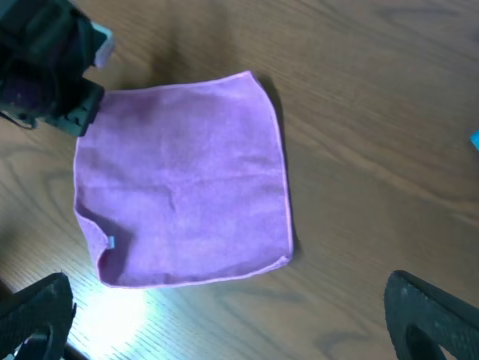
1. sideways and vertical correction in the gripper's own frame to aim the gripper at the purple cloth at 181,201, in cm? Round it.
You'd move 6 cm left and 14 cm down.
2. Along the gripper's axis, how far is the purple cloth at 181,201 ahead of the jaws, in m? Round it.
About 0.32 m along the axis.
